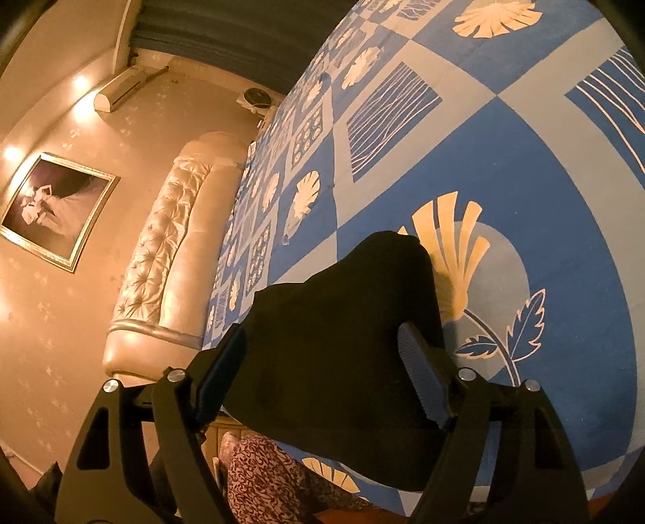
Operator: What's the as-the-crow-flies distance from the point at (123, 284) to the point at (271, 129)? Answer in cm.
Robot: 131.0 centimeters
Operator: Work out how far the point at (123, 284) is from the camera's viewpoint. Answer in cm.
Robot: 115.5 centimeters
Operator: Please tell me the depth of the point at (354, 123) as seen from the camera. Answer in cm.
Robot: 34.5 centimeters
Operator: I'm trying to tell which is farther from the camera, the point at (240, 257) or the point at (271, 129).
Robot: The point at (271, 129)
